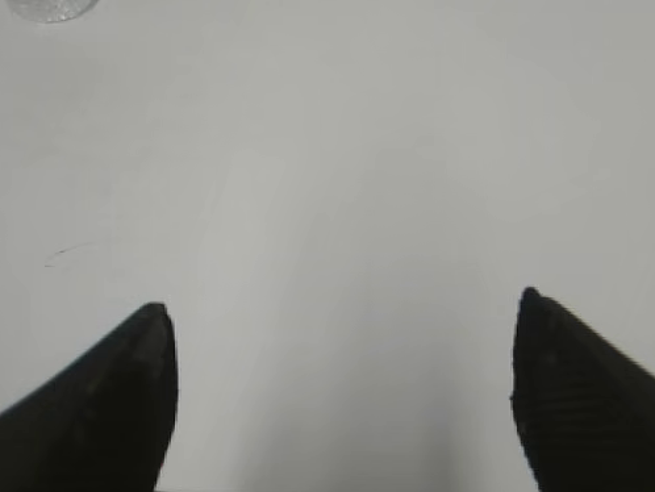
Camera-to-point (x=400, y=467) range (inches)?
12.8
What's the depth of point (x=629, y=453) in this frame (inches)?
3.1
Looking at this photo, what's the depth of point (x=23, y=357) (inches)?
13.6
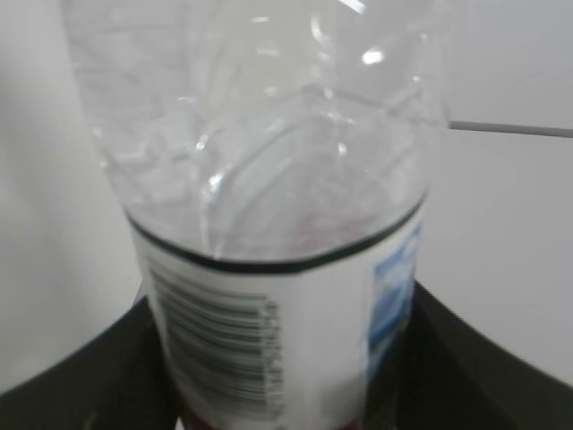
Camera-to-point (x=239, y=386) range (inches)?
2.7
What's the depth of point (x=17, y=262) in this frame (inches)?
8.5
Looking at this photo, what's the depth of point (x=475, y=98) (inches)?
14.0
